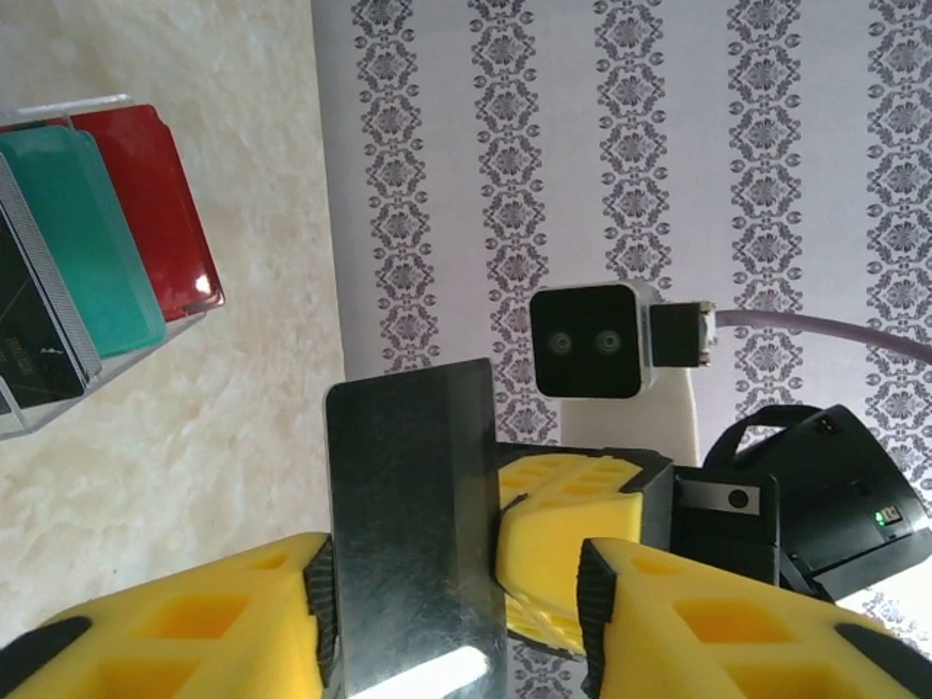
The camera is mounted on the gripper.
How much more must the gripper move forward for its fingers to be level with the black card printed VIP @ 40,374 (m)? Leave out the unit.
0.110

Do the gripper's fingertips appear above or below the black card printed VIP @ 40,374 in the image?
below

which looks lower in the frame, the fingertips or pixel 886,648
pixel 886,648

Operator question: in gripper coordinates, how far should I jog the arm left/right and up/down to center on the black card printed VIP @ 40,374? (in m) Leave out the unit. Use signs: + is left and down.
[+0.152, +0.024]

